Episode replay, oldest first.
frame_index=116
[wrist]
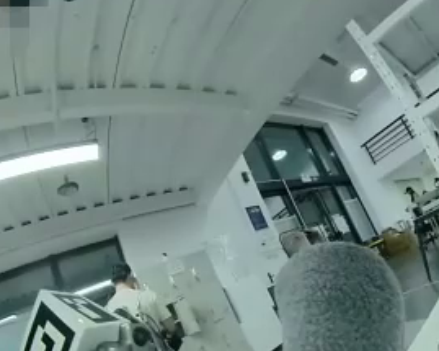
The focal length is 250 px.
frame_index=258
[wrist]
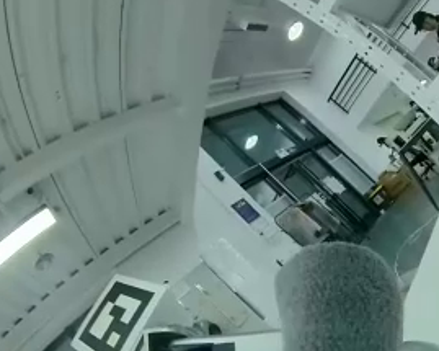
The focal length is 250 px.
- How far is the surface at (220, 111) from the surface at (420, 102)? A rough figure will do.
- 19 feet
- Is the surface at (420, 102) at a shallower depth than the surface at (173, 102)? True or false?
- True
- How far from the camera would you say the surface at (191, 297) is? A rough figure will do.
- 9 feet
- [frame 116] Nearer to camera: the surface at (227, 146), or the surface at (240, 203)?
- The surface at (227, 146)
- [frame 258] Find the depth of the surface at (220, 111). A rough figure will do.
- 20 feet
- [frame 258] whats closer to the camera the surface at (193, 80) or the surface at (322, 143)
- The surface at (193, 80)
